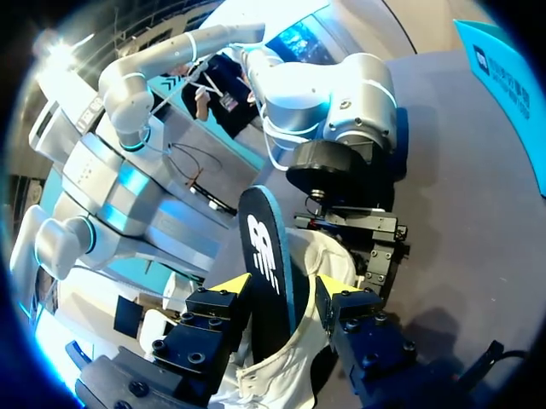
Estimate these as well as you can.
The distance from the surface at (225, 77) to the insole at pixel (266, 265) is 1.27 meters.
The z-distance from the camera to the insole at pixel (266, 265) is 0.12 meters.
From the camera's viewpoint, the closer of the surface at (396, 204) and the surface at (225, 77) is the surface at (396, 204).
